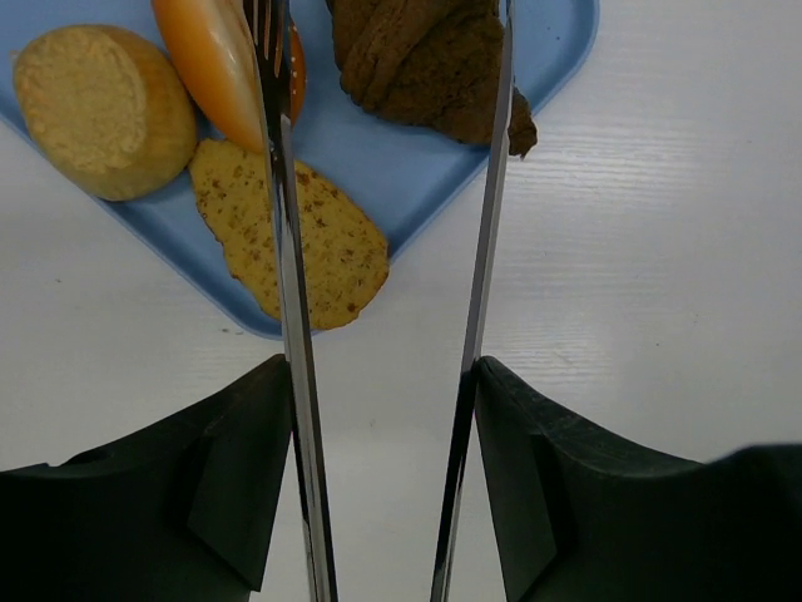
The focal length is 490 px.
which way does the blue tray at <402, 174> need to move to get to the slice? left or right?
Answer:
left
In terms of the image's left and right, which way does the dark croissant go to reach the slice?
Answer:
left
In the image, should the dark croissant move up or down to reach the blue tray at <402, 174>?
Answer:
down
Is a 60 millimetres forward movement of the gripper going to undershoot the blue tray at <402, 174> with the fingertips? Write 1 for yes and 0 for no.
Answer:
1
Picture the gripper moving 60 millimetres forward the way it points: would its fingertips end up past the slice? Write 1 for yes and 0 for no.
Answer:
0
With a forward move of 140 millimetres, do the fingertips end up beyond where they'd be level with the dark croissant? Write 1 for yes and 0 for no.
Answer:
1
